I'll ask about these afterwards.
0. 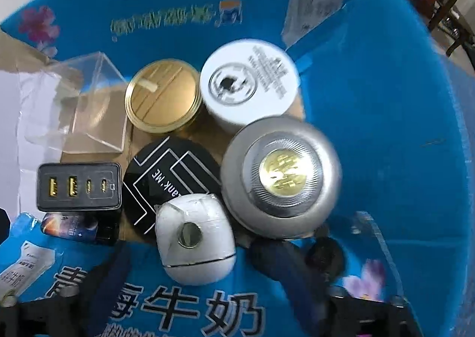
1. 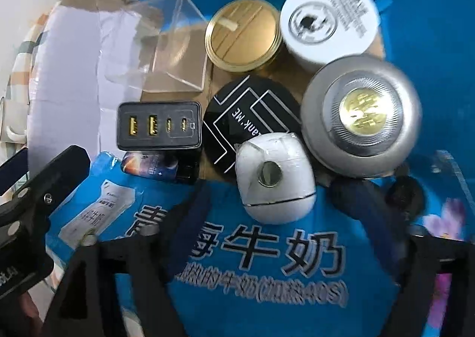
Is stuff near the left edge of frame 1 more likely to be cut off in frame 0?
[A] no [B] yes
B
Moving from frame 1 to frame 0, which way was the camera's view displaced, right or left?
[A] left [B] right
B
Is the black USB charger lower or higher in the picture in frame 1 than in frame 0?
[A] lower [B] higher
B
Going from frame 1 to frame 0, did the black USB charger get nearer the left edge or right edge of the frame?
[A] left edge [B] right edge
A
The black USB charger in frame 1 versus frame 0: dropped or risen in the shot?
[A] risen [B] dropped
A
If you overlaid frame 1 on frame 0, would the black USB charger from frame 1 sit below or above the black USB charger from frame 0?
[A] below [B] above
B
